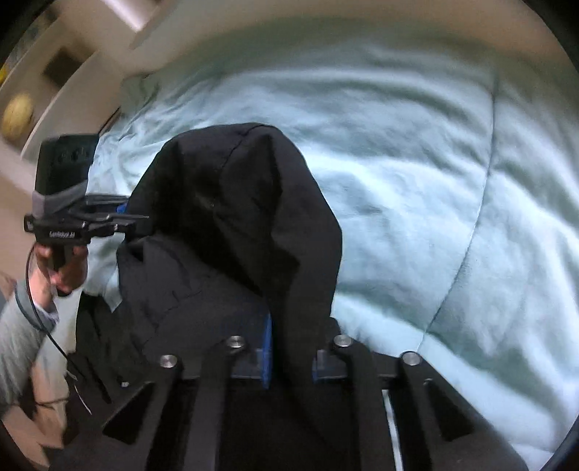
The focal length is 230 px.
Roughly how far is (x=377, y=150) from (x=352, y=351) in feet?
0.437

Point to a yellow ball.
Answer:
(17, 111)

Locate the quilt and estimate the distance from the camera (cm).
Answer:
[435, 181], 12.1 cm

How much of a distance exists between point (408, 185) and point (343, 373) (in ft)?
0.394

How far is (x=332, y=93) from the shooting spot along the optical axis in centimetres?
17.1

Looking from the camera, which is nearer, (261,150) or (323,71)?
(261,150)

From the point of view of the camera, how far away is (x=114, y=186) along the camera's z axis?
1.327 feet

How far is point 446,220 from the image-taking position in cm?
11.4

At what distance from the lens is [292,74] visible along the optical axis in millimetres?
203

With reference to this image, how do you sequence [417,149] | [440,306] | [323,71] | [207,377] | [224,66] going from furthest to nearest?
1. [224,66]
2. [323,71]
3. [417,149]
4. [440,306]
5. [207,377]

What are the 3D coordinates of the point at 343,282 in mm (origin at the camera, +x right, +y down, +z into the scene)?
(34, 29, 137)

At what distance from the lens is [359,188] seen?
14.9 centimetres

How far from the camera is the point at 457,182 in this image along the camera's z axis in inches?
4.41

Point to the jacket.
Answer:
[234, 203]

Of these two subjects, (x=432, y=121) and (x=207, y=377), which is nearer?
(x=207, y=377)

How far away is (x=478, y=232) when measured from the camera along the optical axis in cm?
10.0

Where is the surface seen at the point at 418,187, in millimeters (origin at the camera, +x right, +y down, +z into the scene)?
(84, -32, 127)

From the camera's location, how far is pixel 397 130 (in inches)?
5.40

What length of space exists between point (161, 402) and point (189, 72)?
532 millimetres

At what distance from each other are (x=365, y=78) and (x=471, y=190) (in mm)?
130
